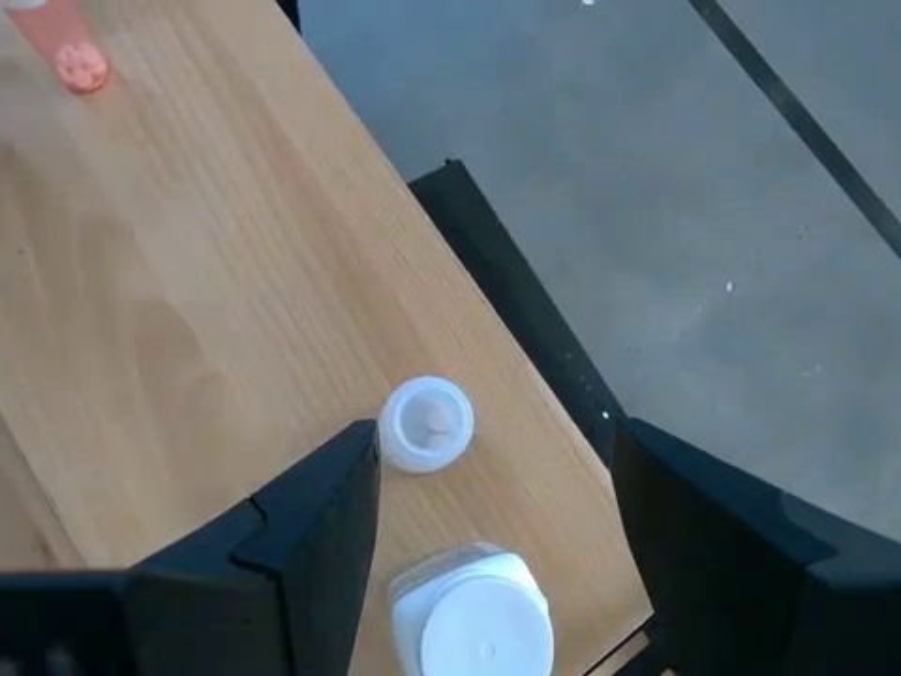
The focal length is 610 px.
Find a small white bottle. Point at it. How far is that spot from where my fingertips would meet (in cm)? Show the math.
Where the fingertips would meet: pixel (506, 445), depth ≈ 10.9 cm
Small white bottle: pixel (470, 620), depth ≈ 17.4 cm
Forward = object depth − fingertip depth = 17.4 − 10.9 = 6.5 cm
Right of the fingertips ≈ -0.4 cm
Down from the fingertips ≈ 6.1 cm
Distance = √(forward² + right² + down²) = √(6.5² + (-0.4)² + 6.1²) = 8.9 cm
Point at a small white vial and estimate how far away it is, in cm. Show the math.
Position in the image: (425, 423)
Edges: (426, 376), (426, 472)
Size in the image = 472 − 376 = 96 px
Real size ≈ 3.3 cm
Depth = focal length × real size ÷ size in the image = 610 × 3.3 ÷ 96 = 21.0 cm
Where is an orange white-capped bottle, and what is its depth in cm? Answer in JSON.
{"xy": [79, 66], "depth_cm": 27.8}
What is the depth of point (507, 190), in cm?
141.9
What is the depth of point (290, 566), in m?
0.061
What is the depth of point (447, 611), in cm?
17.4
